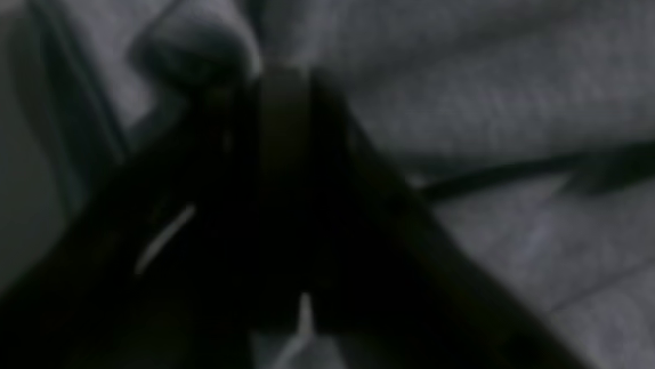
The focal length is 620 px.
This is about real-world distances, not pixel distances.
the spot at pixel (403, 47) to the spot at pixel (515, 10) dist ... 1 in
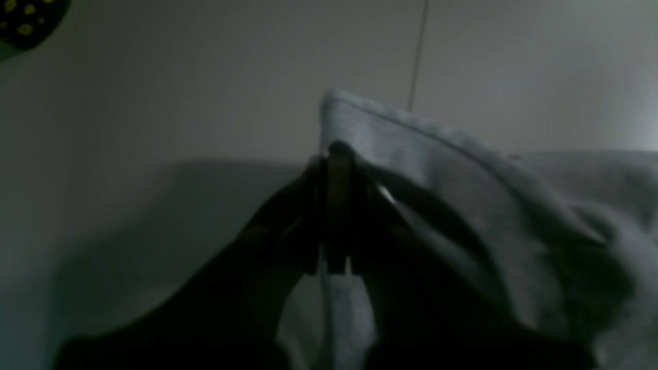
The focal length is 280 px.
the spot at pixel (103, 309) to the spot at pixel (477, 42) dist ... 12 in
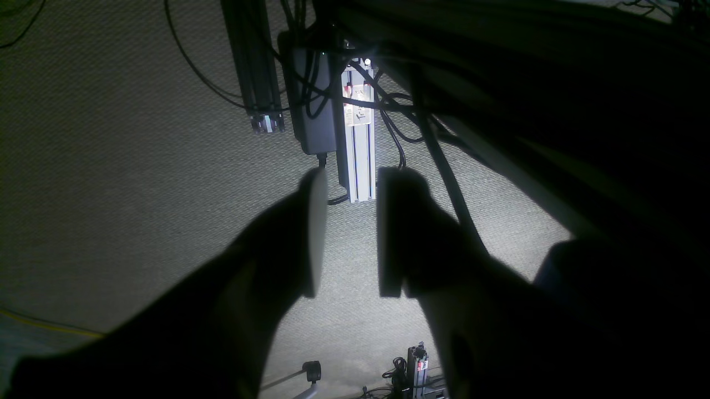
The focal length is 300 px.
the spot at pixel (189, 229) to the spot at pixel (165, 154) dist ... 7 in
